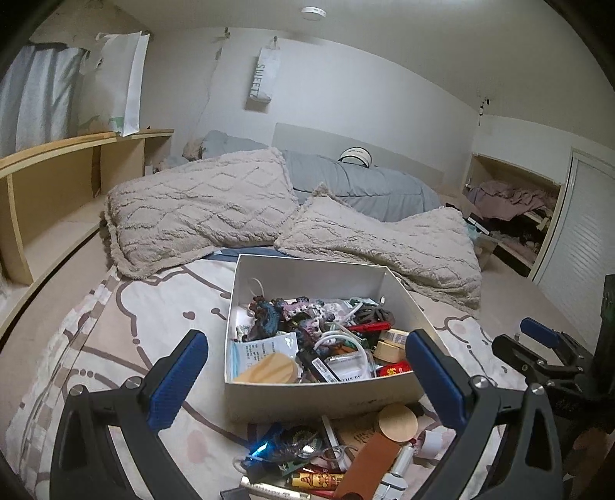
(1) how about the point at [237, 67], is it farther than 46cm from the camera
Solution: Yes.
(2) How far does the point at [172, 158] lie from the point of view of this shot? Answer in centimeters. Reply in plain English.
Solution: In this image, the depth of the point at [172, 158] is roughly 76.8cm.
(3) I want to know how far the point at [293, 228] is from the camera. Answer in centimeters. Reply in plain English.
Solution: The camera's distance to the point at [293, 228] comes out to 74.1cm.
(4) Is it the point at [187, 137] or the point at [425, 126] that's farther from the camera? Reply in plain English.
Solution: Out of the point at [187, 137] and the point at [425, 126], the one further from the camera is the point at [425, 126].
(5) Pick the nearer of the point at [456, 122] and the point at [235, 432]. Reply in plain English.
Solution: Looking at the point at [456, 122] and the point at [235, 432], the camera sits closer to the point at [235, 432].
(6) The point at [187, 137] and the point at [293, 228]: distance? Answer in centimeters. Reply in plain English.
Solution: The point at [187, 137] and the point at [293, 228] are 86.7cm apart.
